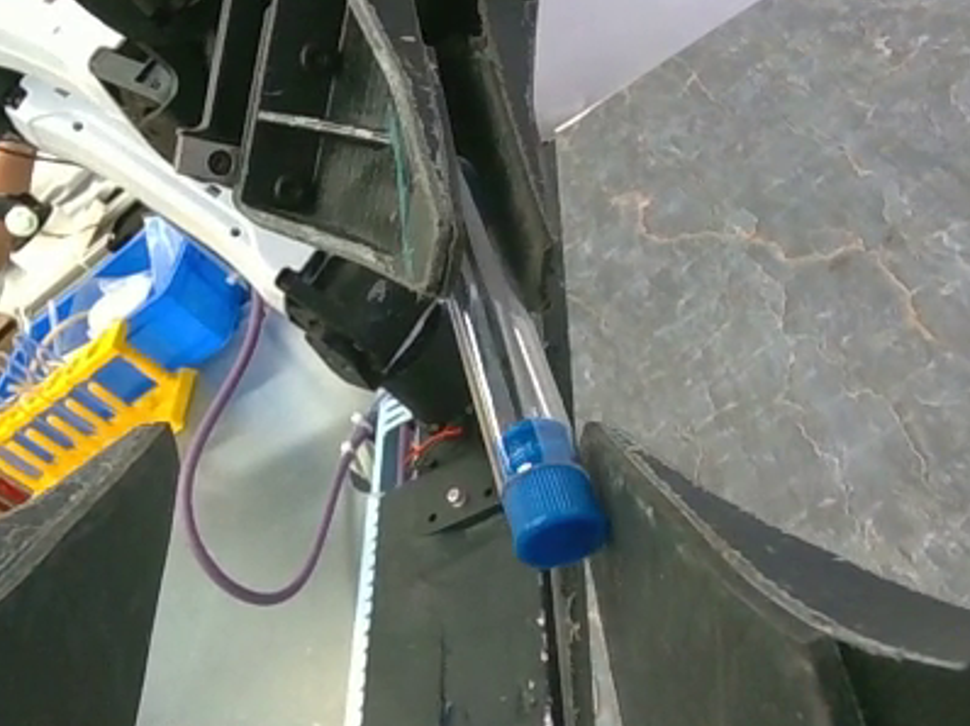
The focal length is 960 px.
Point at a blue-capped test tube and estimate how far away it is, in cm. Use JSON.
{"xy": [554, 515], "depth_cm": 12.5}
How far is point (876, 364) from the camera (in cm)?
42.7
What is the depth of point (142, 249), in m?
1.047
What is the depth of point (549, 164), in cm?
72.8
